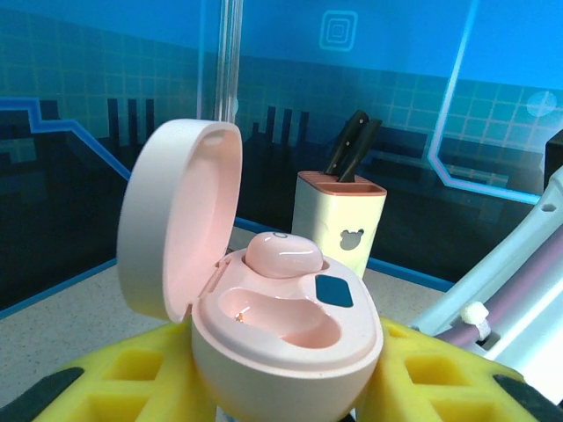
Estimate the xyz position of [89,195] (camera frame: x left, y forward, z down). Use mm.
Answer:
(339, 600, -26)

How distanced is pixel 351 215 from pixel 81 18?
20.29 inches

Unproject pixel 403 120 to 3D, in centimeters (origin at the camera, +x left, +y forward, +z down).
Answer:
(-25.1, 70.3, -18.5)

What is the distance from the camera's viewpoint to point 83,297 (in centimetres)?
54.0

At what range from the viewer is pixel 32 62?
46.8 cm

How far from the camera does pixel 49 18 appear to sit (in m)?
0.47

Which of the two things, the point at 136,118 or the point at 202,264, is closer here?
the point at 202,264

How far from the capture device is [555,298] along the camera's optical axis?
0.431 ft

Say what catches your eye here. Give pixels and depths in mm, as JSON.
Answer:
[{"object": "knife block", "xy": [339, 220], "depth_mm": 560}, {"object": "pink pebble-shaped charging case", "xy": [291, 330], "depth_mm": 71}]

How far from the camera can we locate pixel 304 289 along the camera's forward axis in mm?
78

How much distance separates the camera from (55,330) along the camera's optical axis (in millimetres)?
468

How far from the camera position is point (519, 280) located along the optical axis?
0.14 meters

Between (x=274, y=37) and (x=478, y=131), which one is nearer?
(x=478, y=131)

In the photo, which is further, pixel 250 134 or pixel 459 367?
pixel 250 134

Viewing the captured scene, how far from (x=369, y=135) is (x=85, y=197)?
50.4 centimetres

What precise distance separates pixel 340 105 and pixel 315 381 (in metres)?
0.75

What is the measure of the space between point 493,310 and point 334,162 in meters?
0.51

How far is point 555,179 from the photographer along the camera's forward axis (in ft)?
0.57
